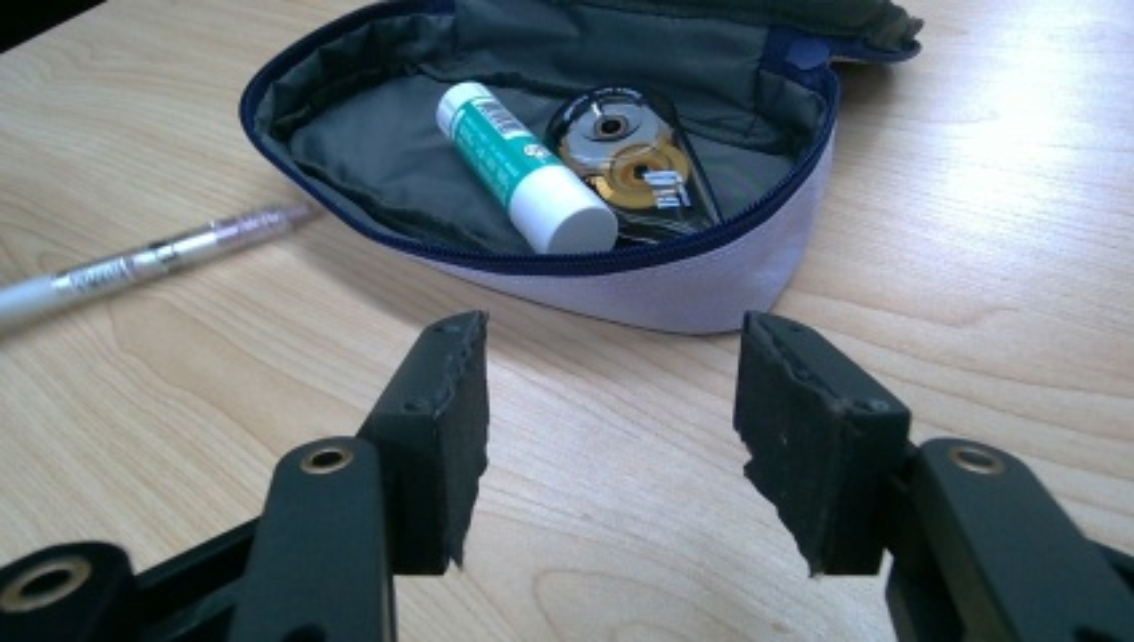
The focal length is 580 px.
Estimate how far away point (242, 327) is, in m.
0.21
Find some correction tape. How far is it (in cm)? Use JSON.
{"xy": [629, 161], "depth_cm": 19.8}
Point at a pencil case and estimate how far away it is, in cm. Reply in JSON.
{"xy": [643, 287], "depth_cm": 15.9}
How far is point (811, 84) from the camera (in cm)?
18.9
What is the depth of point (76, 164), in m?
0.30
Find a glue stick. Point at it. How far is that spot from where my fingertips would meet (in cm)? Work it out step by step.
Where the fingertips would meet: pixel (611, 354), depth ~ 11.2 cm
Glue stick: pixel (522, 167), depth ~ 18.6 cm
Ahead = object depth - fingertip depth = 18.6 - 11.2 = 7.4 cm
Right of the fingertips ~ -2.2 cm
Down from the fingertips ~ -5.5 cm
Straight-line distance = sqrt(ahead**2 + right**2 + down**2) = sqrt(7.4**2 + (-2.2)**2 + (-5.5)**2) = 9.5 cm
